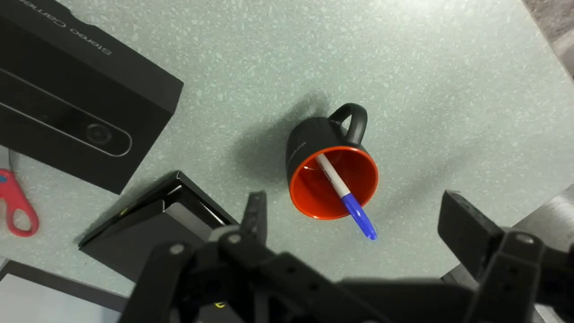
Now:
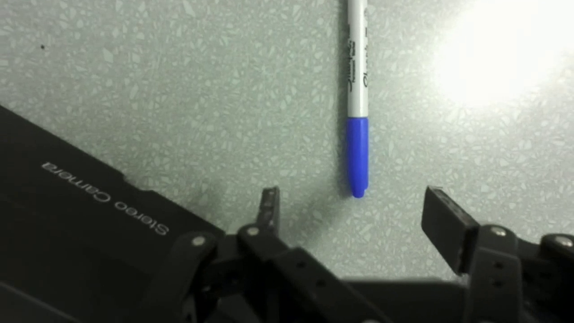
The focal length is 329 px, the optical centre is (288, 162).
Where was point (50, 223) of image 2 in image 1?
[31, 33]
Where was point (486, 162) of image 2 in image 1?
[333, 28]
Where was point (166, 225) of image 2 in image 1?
[108, 49]
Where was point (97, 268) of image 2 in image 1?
[67, 66]
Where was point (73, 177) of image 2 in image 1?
[34, 6]
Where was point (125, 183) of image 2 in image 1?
[72, 16]
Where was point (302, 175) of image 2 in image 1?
[208, 24]
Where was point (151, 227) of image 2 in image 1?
[98, 48]
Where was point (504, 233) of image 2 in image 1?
on the gripper
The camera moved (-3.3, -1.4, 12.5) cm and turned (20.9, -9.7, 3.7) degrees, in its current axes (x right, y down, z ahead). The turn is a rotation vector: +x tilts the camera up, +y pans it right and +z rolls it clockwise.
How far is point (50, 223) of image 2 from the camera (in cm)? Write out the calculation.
Same point in image 1: (31, 33)
Lens distortion: small
With the camera's turn undone = (31, 33) rotated by (-20.9, 9.7, -3.7) degrees = (119, 178)
Disparity in x = 119 − 50 = 69 px
Pixels from centre = 119 − 288 = -169 px
Depth = (focal length × move right − pixels from centre × move ahead) ÷ disparity = (329 × (-3.3) − (-169) × 12.5) ÷ 69 = (-1085.7 − (-2112.5)) ÷ 69 = 1026.8 ÷ 69 = 14.9 cm
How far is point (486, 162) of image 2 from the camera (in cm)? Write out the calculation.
Same point in image 1: (333, 28)
Lens distortion: small
With the camera's turn undone = (333, 28) rotated by (-20.9, 9.7, -3.7) degrees = (382, 148)
Disparity in x = 382 − 486 = -104 px
Pixels from centre = 382 − 288 = 94 px
Depth = (focal length × move right − pixels from centre × move ahead) ÷ disparity = (329 × (-3.3) − 94 × 12.5) ÷ (-104) = (-1085.7 − 1175) ÷ (-104) = -2260.7 ÷ (-104) = 21.7 cm
